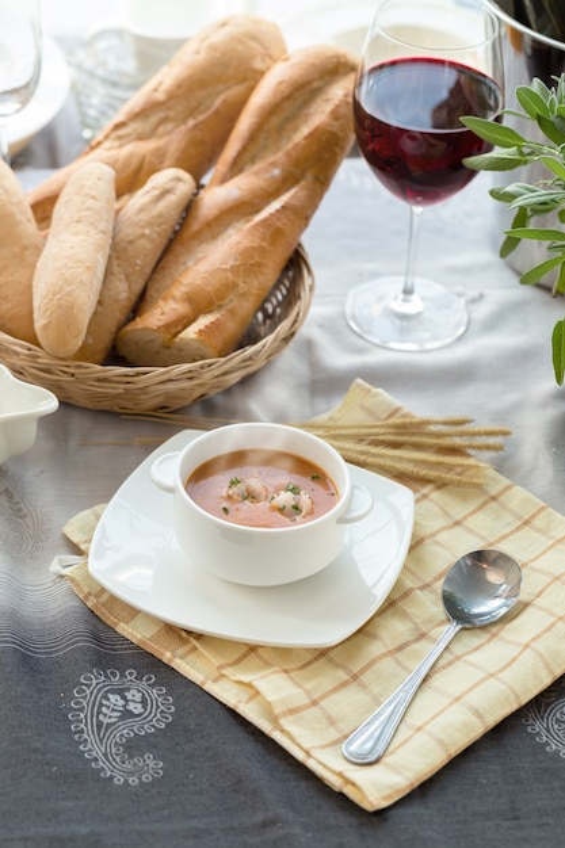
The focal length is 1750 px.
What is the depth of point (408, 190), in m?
1.25
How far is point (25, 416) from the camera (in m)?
1.09
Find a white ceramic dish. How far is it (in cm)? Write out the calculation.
Pixel: (240, 607)
Opposite edges: (91, 558), (394, 580)
Span in the image = sqrt((394 - 91)^2 + (580 - 558)^2) = 304 px
True span: about 18.2 cm
Depth = focal length * true span / span in the image = 1750 * 18.2 / 304 = 104.8 cm
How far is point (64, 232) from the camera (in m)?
1.20
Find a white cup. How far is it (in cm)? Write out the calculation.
Pixel: (259, 542)
Opposite edges: (153, 480), (362, 518)
Span in the image = sqrt((362 - 153)^2 + (518 - 480)^2) = 212 px
True span: about 12.5 cm
Depth = focal length * true span / span in the image = 1750 * 12.5 / 212 = 103.2 cm
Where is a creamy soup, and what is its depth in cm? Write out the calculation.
Pixel: (262, 488)
Opposite edges: (186, 482), (336, 493)
Span in the image = sqrt((336 - 186)^2 + (493 - 482)^2) = 150 px
True span: about 9.1 cm
Depth = focal length * true span / span in the image = 1750 * 9.1 / 150 = 106.2 cm
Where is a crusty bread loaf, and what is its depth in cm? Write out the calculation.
Pixel: (247, 212)
Opposite edges: (160, 363), (342, 52)
Span in the image = sqrt((342 - 160)^2 + (363 - 52)^2) = 360 px
True span: about 26.5 cm
Depth = focal length * true span / span in the image = 1750 * 26.5 / 360 = 128.8 cm
